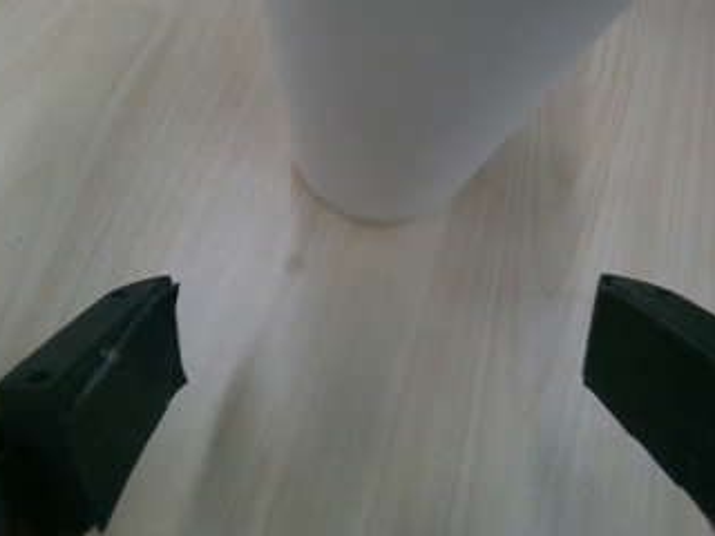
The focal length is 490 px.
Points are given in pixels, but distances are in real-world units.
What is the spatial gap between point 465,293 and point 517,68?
0.278 ft

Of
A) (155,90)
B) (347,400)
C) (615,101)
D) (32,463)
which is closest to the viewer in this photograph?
(32,463)

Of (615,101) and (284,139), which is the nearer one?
(284,139)

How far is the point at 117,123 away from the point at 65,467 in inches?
5.34

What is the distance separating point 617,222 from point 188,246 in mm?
148

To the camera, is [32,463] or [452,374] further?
[452,374]

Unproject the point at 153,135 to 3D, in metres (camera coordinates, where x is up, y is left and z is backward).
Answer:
(0.046, 0.070, -0.163)

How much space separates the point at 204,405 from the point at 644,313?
0.369 ft

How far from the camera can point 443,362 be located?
0.151 meters

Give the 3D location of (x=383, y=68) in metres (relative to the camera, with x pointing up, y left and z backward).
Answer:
(0.037, -0.005, -0.089)

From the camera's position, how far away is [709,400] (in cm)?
6.8

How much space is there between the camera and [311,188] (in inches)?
6.39

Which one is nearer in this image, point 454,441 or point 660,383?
point 660,383

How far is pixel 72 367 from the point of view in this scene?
0.200ft

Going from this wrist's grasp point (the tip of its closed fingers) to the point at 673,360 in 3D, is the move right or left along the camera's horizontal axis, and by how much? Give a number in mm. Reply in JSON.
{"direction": "right", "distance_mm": 42}

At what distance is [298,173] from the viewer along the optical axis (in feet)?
0.545

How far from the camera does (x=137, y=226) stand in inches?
5.99

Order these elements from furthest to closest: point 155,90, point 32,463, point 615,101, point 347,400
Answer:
point 615,101 → point 155,90 → point 347,400 → point 32,463

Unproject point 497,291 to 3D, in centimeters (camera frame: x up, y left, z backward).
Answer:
(-0.8, -4.6, -16.2)

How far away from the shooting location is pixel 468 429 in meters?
0.146

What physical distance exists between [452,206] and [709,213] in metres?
0.096

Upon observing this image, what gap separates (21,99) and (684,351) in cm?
19.9

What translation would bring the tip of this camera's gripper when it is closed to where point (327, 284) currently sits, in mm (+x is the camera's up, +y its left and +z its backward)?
(2, 14, -41)

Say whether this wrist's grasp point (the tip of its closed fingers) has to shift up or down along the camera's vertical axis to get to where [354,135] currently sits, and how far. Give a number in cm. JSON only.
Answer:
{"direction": "up", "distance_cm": 3.9}

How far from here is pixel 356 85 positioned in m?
0.097

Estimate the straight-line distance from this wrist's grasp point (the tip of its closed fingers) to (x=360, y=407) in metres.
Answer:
0.045

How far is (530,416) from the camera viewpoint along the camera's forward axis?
14.9cm
